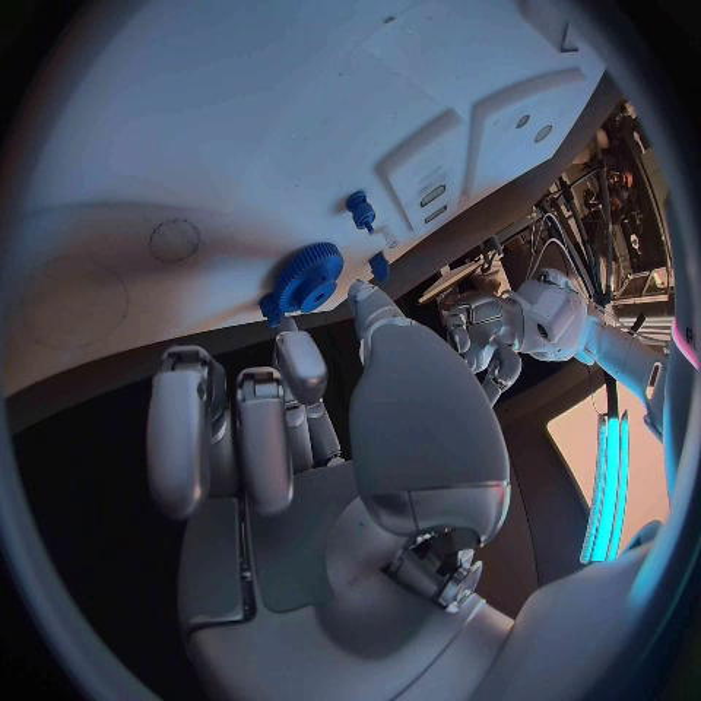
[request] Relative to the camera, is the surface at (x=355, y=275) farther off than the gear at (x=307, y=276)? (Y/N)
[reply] Y
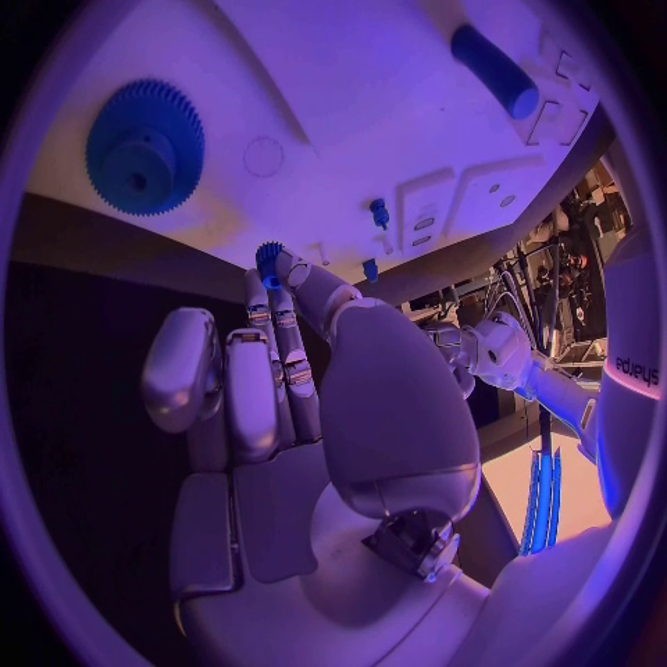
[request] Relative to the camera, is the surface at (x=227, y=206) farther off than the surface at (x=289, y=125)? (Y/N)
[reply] Y
